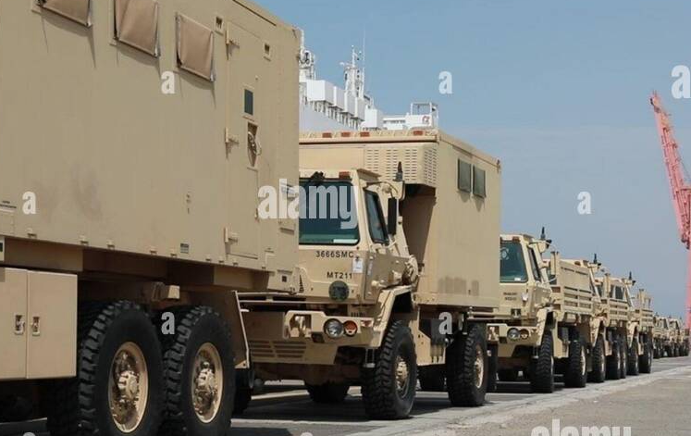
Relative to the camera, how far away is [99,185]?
10251 millimetres

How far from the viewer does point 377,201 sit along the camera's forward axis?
1701 cm

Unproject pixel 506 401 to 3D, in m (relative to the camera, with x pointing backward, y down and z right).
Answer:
(-22.91, 3.00, 2.63)

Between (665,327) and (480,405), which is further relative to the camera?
(665,327)

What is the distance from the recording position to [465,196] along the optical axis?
808 inches

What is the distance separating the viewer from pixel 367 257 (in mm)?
16257

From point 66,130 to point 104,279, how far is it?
5.51ft

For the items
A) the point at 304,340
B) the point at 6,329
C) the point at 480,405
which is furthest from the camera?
the point at 480,405

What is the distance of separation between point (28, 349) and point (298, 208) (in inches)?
234

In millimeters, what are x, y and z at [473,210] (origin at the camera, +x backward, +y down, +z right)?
(-20956, -110, 1906)

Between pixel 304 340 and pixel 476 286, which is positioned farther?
pixel 476 286

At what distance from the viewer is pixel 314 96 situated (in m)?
71.9

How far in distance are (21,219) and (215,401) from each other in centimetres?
383

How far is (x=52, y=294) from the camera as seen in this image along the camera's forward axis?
31.3 ft

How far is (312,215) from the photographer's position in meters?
16.7

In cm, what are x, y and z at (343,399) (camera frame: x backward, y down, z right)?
(-2142, 278, -3)

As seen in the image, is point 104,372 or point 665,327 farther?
point 665,327

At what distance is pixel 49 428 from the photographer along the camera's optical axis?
10.4 meters

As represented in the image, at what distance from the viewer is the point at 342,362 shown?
55.0ft

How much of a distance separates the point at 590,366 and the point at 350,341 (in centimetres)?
1688

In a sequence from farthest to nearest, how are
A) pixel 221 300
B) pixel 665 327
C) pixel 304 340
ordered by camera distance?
pixel 665 327 → pixel 304 340 → pixel 221 300

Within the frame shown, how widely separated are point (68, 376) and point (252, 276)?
4098mm

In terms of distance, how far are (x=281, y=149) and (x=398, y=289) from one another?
3520mm
